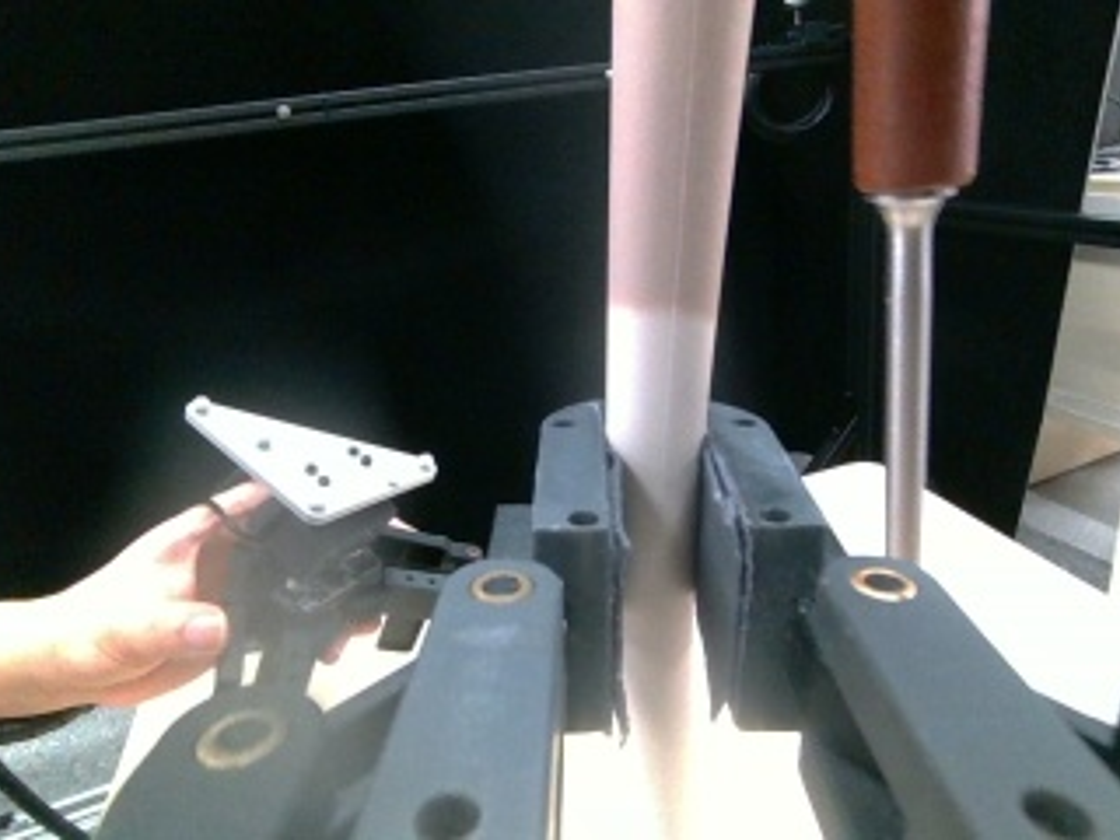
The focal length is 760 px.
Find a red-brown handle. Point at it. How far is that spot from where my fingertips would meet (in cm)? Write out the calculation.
Where the fingertips would meet: pixel (642, 476), depth ≈ 11.2 cm
Red-brown handle: pixel (915, 36), depth ≈ 11.1 cm
Ahead = object depth - fingertip depth = 11.1 - 11.2 = -0.1 cm
Right of the fingertips ≈ 4.0 cm
Down from the fingertips ≈ -6.5 cm
Total distance = √(ahead² + right² + down²) = √((-0.1)² + 4.0² + (-6.5)²) = 7.6 cm
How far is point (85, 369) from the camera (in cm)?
114.9
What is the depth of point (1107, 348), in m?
1.435
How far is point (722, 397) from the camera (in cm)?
153.3
